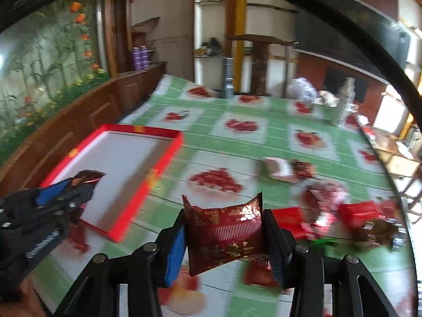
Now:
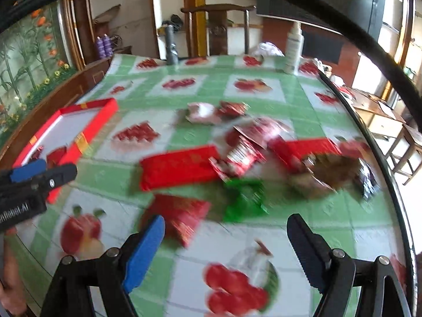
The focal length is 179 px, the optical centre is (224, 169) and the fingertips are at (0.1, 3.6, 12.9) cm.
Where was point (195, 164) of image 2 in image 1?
[288, 224]
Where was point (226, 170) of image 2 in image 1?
[314, 232]
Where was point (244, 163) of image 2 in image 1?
[325, 226]
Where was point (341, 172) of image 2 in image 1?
[386, 234]
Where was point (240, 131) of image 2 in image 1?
[317, 196]
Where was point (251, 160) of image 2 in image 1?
[327, 222]
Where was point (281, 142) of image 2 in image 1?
[344, 206]
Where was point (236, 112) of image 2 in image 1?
[309, 174]
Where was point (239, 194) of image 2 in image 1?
[323, 251]
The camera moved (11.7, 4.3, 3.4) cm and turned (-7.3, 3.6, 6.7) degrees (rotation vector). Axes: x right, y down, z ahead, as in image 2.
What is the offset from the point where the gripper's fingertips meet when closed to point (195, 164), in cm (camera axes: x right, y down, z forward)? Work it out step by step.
Match in image 1: (288, 224)
Lens distortion: too large to triangulate
Estimated depth ≈ 20.8 cm
Right of the camera = (x - centre x) · depth / focal length = (195 - 224) · 20.8 / 179 = -3.4 cm
Down from the camera = (y - centre y) · depth / focal length = (164 - 169) · 20.8 / 179 = -0.6 cm
Offset = (right, down, depth) - fingertips = (-3.4, -0.6, 20.8) - (0.1, 3.6, 12.9) = (-3.5, -4.2, 7.9) cm
Between the fingers? no
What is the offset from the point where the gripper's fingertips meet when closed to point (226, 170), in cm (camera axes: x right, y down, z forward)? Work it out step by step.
Match in image 1: (314, 232)
Lens distortion: too large to triangulate
Estimated depth ≈ 20.0 cm
Right of the camera = (x - centre x) · depth / focal length = (226 - 224) · 20.0 / 179 = 0.2 cm
Down from the camera = (y - centre y) · depth / focal length = (170 - 169) · 20.0 / 179 = 0.1 cm
Offset = (right, down, depth) - fingertips = (0.2, 0.1, 20.0) - (0.1, 3.6, 12.9) = (0.1, -3.5, 7.1) cm
Between the fingers? no
